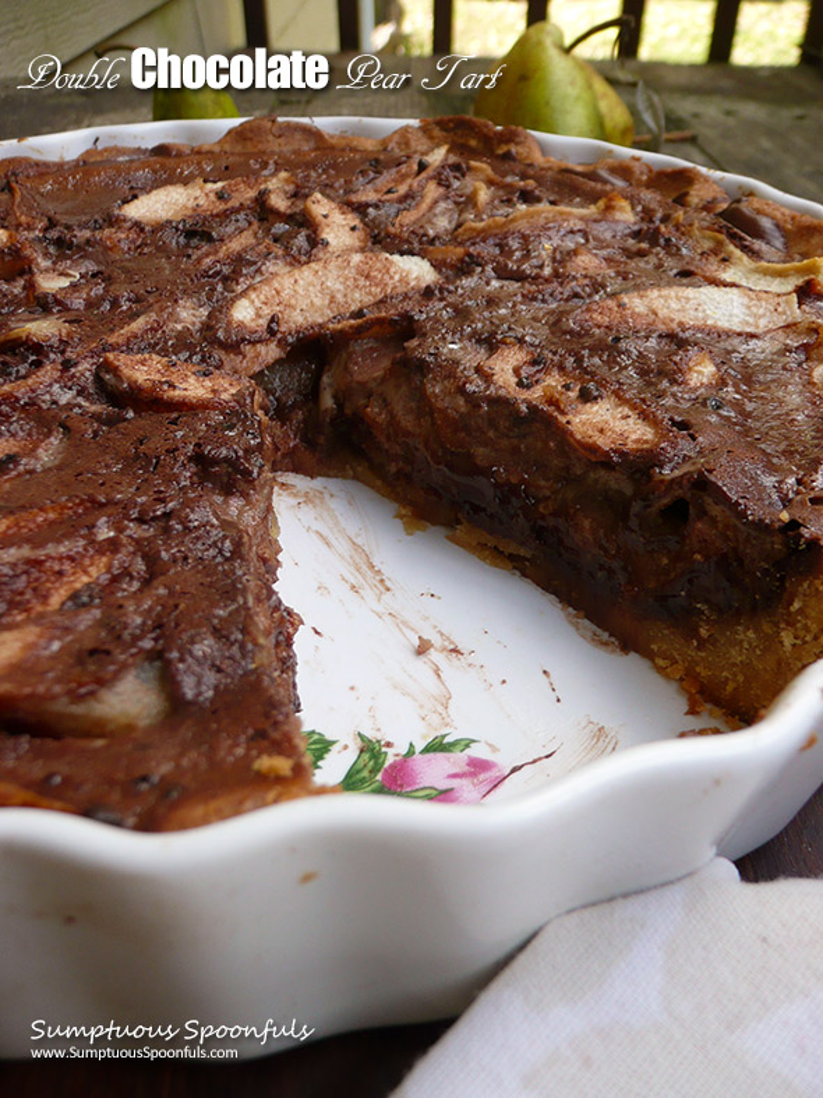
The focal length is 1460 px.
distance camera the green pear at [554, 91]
28.3 in.

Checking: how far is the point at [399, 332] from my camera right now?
20.8 in.

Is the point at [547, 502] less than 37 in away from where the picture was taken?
Yep.

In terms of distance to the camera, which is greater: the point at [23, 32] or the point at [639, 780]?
The point at [23, 32].

